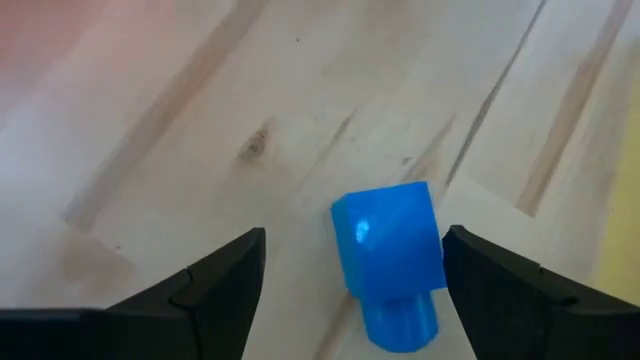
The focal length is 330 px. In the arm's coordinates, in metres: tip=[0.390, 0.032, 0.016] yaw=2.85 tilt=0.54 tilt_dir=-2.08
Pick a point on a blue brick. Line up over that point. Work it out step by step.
Blue brick: at (389, 261)
Spot straight below the gripper: (352, 239)
Gap right in the picture ~ 0.012 m
Gap up in the picture ~ -0.007 m
Picture right, in the arm's axes = (cos(yaw), sin(yaw)) = (cos(2.85), sin(2.85)) = (-0.958, 0.287)
Picture up, in the arm's axes = (-sin(yaw), cos(yaw)) = (-0.287, -0.958)
Move = gap right * picture right + gap up * picture up = 0.012 * (-0.958, 0.287) + (-0.007) * (-0.287, -0.958) = (-0.009, 0.010) m
New position = tip + move = (0.390, 0.032) + (-0.009, 0.010) = (0.381, 0.042) m
Distance to move = sqrt((-0.009)**2 + 0.010**2) = 0.013 m
Lined up already (within 0.02 m)? 0.013 < 0.02, so yes
